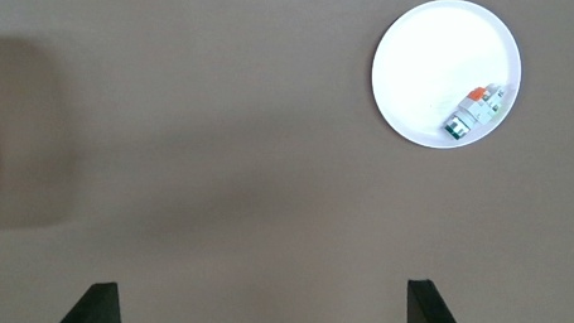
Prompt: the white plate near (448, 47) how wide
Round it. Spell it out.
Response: seven inches

